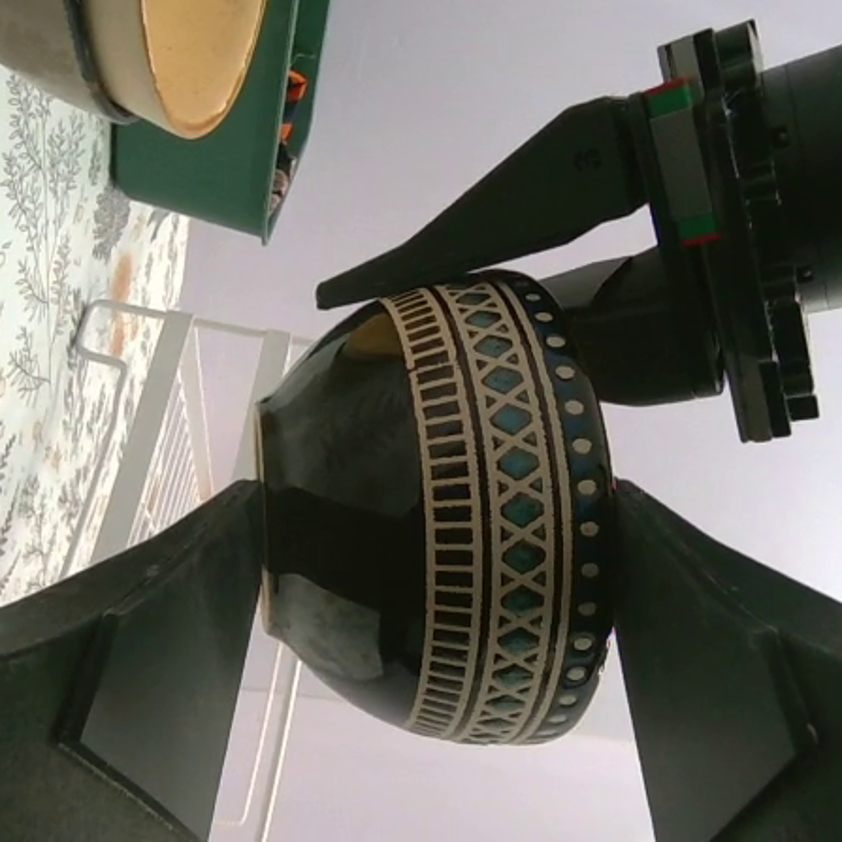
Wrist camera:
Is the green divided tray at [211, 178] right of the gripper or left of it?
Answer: Left.
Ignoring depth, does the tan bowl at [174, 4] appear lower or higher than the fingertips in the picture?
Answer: Higher.
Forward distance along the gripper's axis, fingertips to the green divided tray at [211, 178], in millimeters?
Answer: Around 253 mm.
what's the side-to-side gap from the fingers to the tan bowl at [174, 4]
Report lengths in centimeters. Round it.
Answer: Left 8 cm.
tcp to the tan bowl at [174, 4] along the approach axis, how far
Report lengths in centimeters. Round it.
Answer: Around 15 cm.
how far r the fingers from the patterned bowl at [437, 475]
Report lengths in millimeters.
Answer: Around 18 mm.
